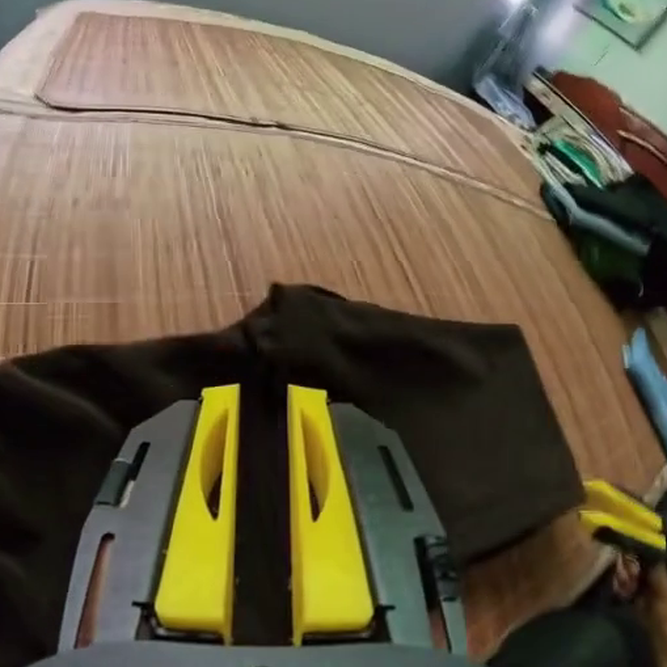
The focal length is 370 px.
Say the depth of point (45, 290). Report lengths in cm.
27.6 cm
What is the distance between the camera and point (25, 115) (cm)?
36.3 cm
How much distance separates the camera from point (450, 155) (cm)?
92.7 cm
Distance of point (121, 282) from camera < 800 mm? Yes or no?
Yes
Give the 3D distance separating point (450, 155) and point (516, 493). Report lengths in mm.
848 mm
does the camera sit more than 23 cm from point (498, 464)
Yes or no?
Yes
